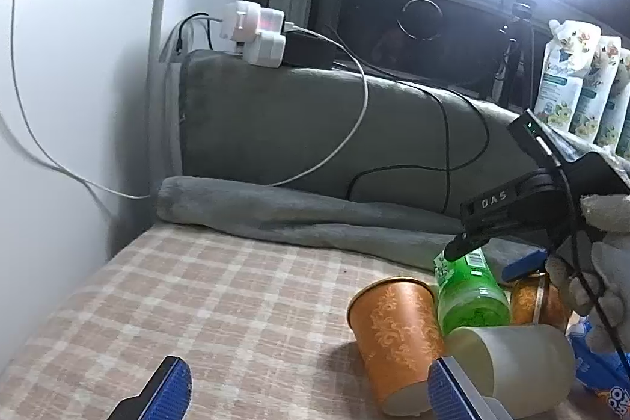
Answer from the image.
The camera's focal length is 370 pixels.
> State which way the white cup at pixel (515, 366) must move sideways for it to be horizontally centred in the photo.
Options: right | left
left
> what move in the camera's directions, left/right, up/down and forward/back, gets the orange patterned cup at pixel (392, 319) to where the white cup at pixel (515, 366) is?
Options: right by 0.075 metres / down by 0.027 metres / back by 0.043 metres | right by 0.075 metres / up by 0.027 metres / back by 0.043 metres | left by 0.075 metres / down by 0.027 metres / back by 0.043 metres | left by 0.075 metres / up by 0.027 metres / back by 0.043 metres
right by 0.075 metres / down by 0.027 metres / back by 0.043 metres
> Does the orange patterned cup at pixel (392, 319) measure less than 0.08 metres in width?
Options: No | Yes
Yes
